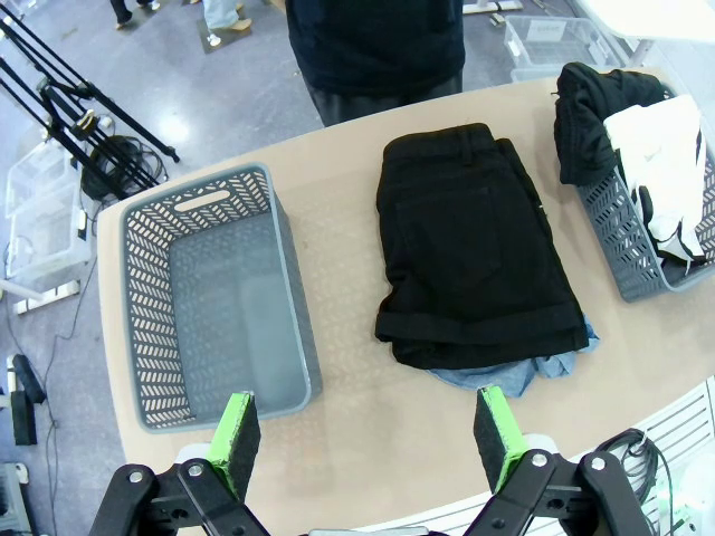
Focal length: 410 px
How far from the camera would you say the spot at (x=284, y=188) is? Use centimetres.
About 61.0 centimetres.
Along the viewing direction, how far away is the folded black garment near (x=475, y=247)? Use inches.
About 19.0 inches.
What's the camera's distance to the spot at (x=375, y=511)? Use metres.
About 0.473 metres.
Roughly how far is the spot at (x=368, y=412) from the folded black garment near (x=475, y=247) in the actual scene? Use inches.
About 10.0 inches.
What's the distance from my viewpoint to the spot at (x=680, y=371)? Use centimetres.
About 46.9 centimetres.
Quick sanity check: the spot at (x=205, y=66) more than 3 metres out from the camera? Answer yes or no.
No.
